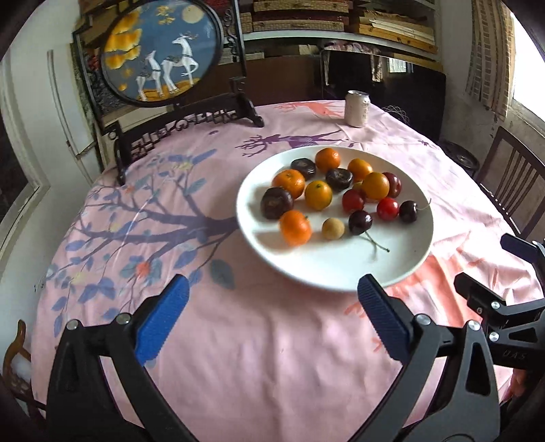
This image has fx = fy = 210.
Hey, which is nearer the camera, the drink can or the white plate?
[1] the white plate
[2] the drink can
1
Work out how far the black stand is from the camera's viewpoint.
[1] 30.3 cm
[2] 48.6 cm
2
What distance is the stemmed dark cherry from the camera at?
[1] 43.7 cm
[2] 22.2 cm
2
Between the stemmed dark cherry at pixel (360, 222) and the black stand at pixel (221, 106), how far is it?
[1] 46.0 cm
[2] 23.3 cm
1
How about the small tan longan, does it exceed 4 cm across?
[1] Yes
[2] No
2
